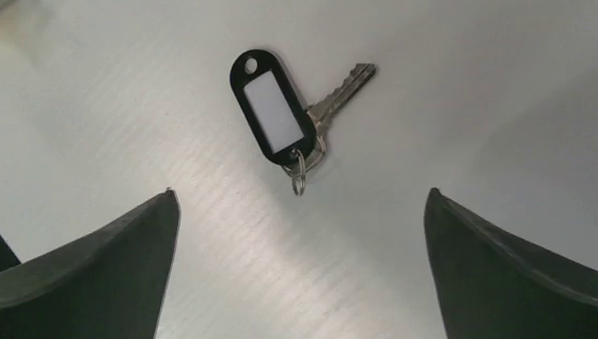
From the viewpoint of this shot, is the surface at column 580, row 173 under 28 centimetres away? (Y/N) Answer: Y.
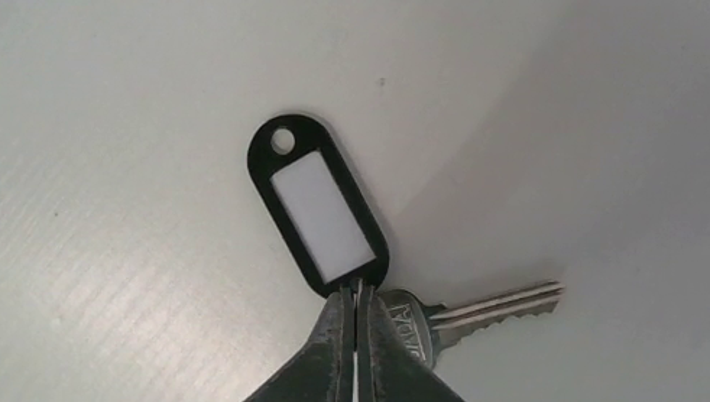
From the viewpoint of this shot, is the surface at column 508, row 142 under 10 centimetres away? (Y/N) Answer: N.
